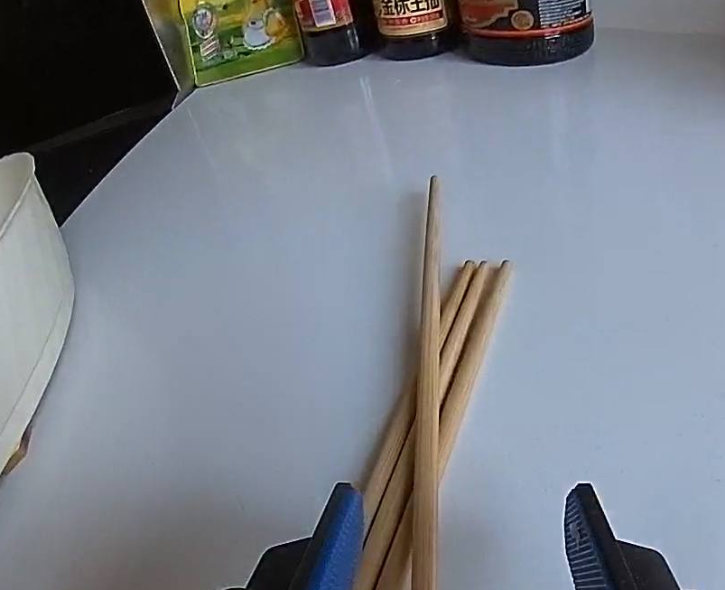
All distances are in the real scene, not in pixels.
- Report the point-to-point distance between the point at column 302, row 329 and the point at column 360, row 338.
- 2.8 centimeters
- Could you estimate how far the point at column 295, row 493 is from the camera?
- 17.3 centimeters
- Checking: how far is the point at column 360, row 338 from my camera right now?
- 21.4 centimeters
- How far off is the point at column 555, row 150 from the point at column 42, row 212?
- 27.4 centimeters
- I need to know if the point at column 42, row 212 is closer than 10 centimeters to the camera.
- No
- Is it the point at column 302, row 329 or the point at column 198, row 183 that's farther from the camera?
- The point at column 198, row 183
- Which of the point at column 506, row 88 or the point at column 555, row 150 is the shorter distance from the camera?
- The point at column 555, row 150
